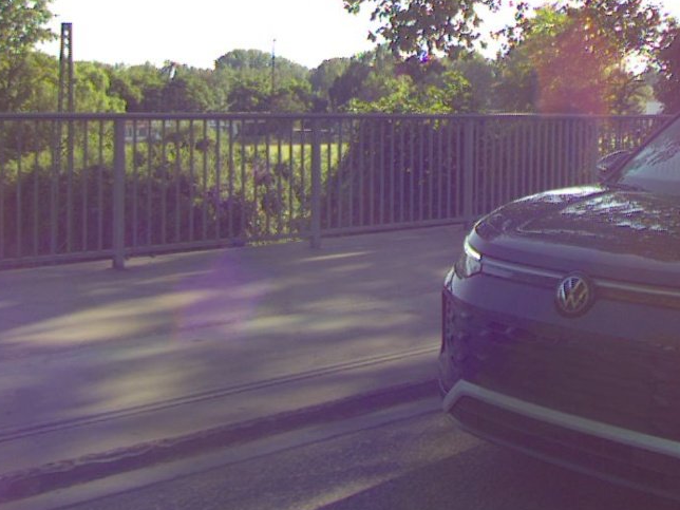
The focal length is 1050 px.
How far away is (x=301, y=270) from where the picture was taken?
8.32 metres

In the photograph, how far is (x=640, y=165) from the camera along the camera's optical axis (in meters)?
5.20

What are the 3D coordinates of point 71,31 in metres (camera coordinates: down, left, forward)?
(-8.15, 10.25, 39.14)

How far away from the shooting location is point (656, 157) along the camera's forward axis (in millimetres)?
5236

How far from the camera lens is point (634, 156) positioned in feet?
17.7

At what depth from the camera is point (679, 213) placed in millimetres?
4010

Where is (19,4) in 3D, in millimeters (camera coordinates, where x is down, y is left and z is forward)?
(-13972, 18695, 59630)

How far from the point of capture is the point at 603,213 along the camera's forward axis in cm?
414

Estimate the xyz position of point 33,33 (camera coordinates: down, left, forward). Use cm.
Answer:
(-1216, 1752, 5864)

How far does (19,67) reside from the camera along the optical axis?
57862 mm

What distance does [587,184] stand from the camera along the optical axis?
4.81 m

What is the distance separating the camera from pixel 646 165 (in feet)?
17.0
